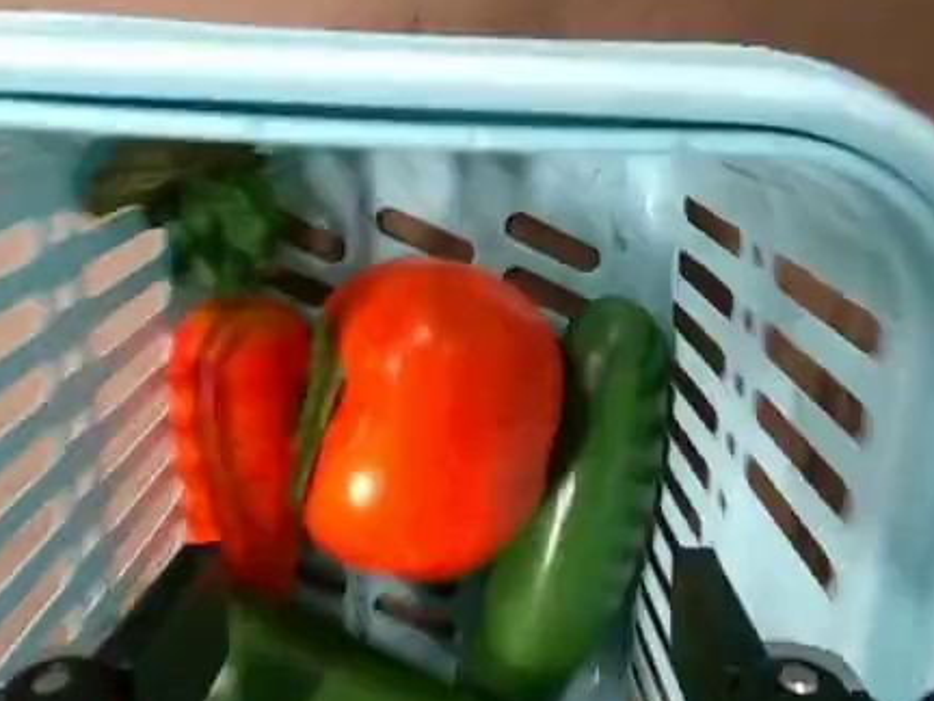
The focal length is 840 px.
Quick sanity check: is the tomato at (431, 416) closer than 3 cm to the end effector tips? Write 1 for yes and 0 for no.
0
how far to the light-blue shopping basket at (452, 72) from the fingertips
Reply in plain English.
The light-blue shopping basket at (452, 72) sits 93 mm from the gripper's fingertips.
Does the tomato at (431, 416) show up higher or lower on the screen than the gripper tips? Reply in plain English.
In the image, the tomato at (431, 416) appears higher than the gripper tips.
